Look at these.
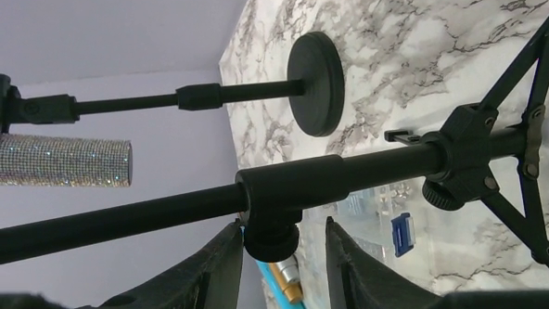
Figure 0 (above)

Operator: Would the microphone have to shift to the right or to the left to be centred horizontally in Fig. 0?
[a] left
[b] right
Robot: [b] right
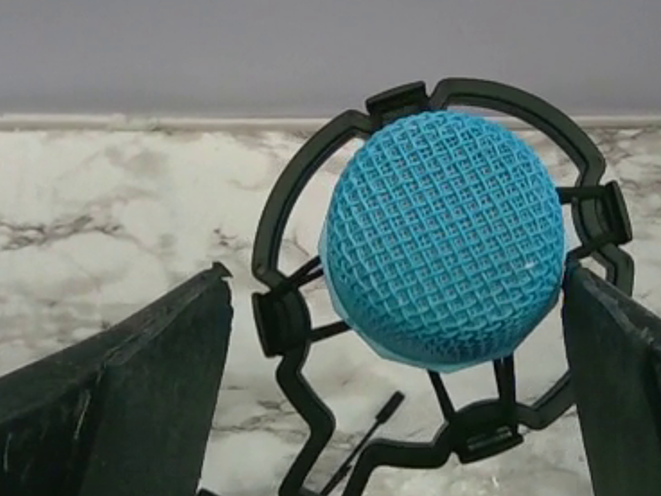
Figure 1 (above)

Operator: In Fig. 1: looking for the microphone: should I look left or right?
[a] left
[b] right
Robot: [b] right
